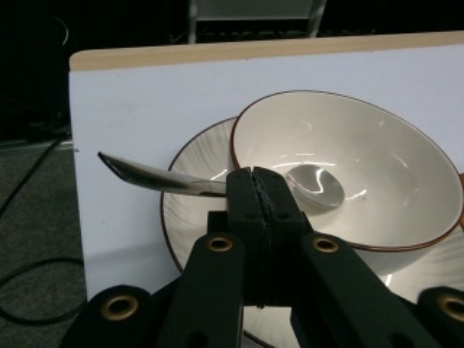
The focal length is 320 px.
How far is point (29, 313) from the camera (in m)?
0.77
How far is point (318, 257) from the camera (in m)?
0.07
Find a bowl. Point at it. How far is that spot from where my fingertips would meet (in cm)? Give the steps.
Where the fingertips would meet: at (251, 195), depth: about 11.4 cm
Bowl: at (325, 129), depth: about 20.3 cm
Forward = object depth - fingertip depth = 20.3 - 11.4 = 8.9 cm
Right of the fingertips: about 5.5 cm
Down from the fingertips: about -3.6 cm
Distance = sqrt(forward^2 + right^2 + down^2) = sqrt(8.9^2 + 5.5^2 + (-3.6)^2) = 11.1 cm
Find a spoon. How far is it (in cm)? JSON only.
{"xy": [313, 184], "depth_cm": 19.0}
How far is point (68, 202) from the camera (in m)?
1.01
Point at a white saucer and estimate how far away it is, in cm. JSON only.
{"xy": [445, 268], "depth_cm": 17.8}
